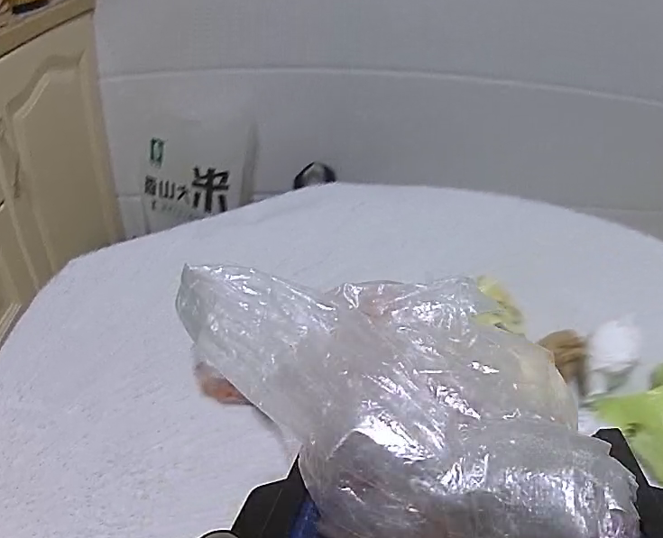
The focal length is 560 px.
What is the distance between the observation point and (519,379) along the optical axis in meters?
0.11

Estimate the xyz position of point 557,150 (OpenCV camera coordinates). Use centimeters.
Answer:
(34.5, -18.8, 81.6)

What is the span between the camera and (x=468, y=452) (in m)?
0.09

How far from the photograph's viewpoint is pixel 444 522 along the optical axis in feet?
0.28

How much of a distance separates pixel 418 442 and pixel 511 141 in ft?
2.66

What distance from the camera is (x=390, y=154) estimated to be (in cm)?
88.7

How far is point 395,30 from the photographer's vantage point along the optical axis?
0.80 meters

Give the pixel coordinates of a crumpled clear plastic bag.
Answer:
(446, 433)

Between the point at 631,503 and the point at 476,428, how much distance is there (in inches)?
1.20

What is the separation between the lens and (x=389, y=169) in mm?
900

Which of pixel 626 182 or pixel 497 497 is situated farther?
pixel 626 182

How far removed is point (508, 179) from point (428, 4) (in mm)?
305

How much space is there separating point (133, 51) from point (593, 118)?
0.78m

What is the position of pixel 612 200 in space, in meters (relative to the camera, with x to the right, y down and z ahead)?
(0.450, -0.115, 0.827)

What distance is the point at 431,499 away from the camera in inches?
3.43

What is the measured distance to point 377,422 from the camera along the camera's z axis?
9.9 centimetres

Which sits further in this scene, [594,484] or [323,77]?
[323,77]

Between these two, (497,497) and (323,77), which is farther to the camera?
(323,77)
